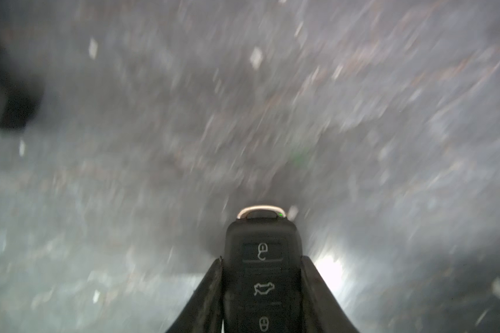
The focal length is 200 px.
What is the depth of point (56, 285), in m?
0.103
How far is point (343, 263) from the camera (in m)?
0.097
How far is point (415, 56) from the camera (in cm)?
8.2
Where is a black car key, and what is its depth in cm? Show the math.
Location: (263, 240)
Opposite edges: (223, 274), (300, 274)
Apparent span = 300 − 223 = 77 px
True span ≈ 3.0 cm
Depth = focal length × true span ÷ apparent span = 200 × 3.0 ÷ 77 = 7.8 cm
